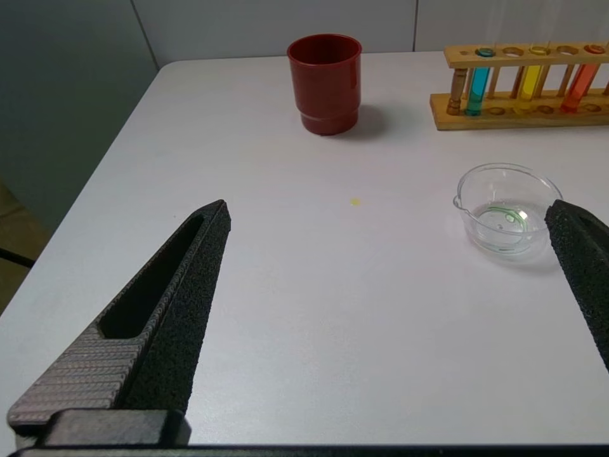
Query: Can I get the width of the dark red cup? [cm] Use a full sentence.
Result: The dark red cup is roughly 7.3 cm across.
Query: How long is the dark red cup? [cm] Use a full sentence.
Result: At full length, the dark red cup measures close to 11.5 cm.
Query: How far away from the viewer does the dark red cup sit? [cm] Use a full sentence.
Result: Looking through the camera, the dark red cup is about 45.6 cm away.
